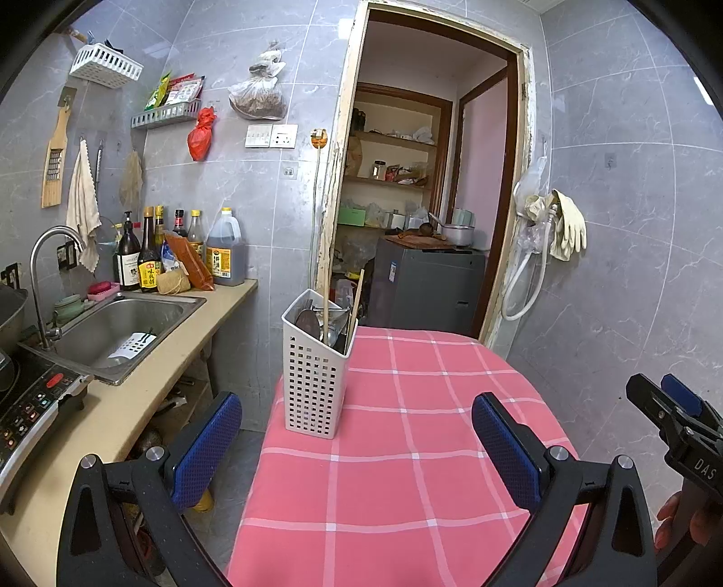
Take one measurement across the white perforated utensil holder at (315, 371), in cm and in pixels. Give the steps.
Physical size ≈ 7.4 cm
Edges: (283, 357), (346, 369)
Size in the image = √((346 − 283)² + (369 − 357)²) = 64 px
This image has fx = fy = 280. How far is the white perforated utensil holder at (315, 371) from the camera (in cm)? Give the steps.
Distance from the camera = focal length × physical size ÷ size in the image = 280 × 7.4 ÷ 64 = 32.4 cm
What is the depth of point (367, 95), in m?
1.711
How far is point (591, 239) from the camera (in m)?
0.649
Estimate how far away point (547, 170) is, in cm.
80.7
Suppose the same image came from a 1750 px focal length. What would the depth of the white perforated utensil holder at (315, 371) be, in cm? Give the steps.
Distance from the camera = focal length × physical size ÷ size in the image = 1750 × 7.4 ÷ 64 = 202.3 cm
